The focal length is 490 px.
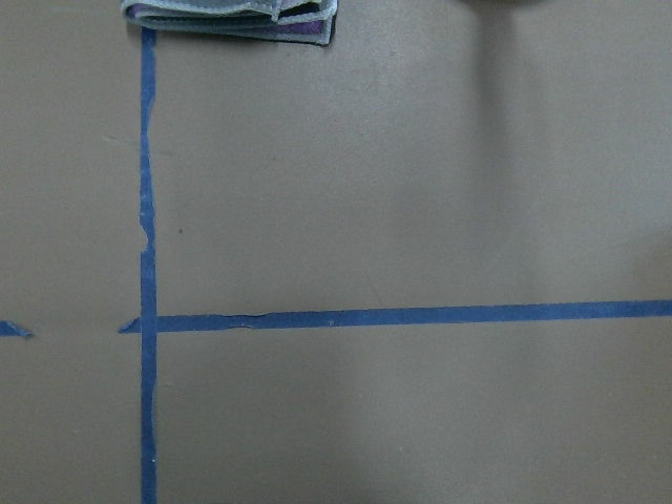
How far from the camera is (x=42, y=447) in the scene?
30.1 centimetres

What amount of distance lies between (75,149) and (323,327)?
0.195 m

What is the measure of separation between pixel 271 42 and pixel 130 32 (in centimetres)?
9.2

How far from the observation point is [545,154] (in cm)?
30.3

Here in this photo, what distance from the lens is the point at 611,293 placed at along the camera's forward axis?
297mm

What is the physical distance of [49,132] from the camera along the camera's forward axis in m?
0.311

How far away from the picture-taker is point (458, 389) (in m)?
0.297

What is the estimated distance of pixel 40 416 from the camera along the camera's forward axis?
302 mm

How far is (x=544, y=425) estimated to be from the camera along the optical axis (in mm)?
294

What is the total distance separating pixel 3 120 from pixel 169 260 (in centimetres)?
14.3

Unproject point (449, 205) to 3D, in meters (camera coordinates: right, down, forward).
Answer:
(0.070, -0.028, 0.303)

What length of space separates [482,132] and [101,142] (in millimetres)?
242

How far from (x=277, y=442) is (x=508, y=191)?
21.1 cm

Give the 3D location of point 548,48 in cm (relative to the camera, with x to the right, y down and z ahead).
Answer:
(13.4, -12.8, 30.7)

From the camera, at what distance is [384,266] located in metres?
0.302

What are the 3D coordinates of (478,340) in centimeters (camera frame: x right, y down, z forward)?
(8.6, 5.5, 29.8)

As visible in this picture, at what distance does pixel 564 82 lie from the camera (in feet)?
1.002

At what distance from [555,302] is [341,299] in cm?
13.2
